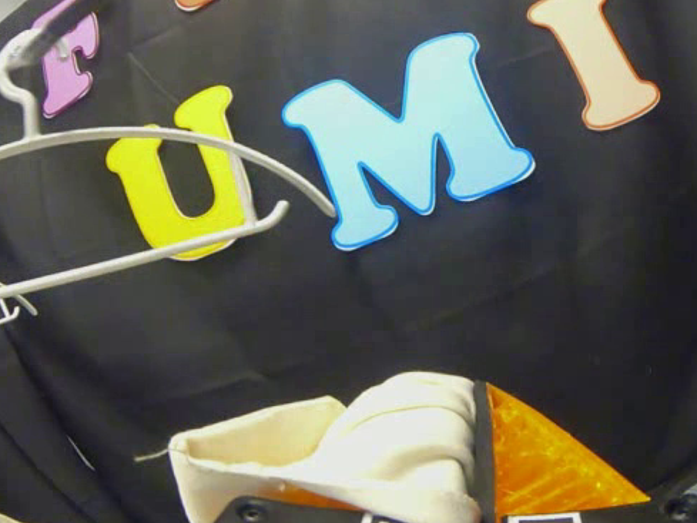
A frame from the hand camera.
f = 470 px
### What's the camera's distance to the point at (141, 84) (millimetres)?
781 mm

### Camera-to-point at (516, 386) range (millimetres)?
797 mm

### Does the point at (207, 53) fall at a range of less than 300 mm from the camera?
no

